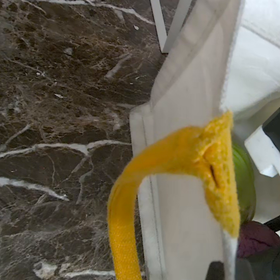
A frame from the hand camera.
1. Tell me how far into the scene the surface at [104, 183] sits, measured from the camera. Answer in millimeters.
290
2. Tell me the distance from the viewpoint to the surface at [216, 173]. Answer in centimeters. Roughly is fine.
7
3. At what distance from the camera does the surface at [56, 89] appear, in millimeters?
308
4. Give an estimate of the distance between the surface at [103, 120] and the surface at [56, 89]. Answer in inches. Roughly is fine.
2
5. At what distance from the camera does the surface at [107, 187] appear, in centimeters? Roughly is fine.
29
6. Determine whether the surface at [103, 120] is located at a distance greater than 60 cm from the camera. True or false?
false
